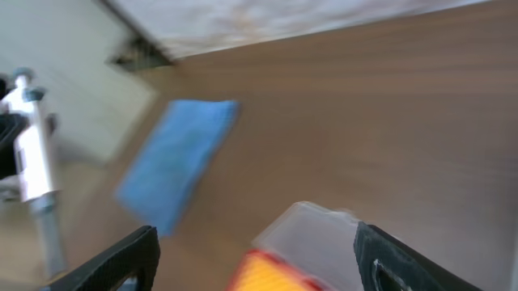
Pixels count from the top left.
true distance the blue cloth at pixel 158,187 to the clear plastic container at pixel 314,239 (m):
0.41
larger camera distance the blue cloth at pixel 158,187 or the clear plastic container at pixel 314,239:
blue cloth
